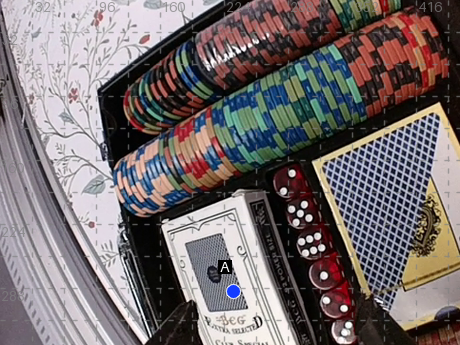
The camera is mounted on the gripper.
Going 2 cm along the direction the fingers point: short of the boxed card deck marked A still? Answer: Yes.
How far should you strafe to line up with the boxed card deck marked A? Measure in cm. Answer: 2.0 cm left.
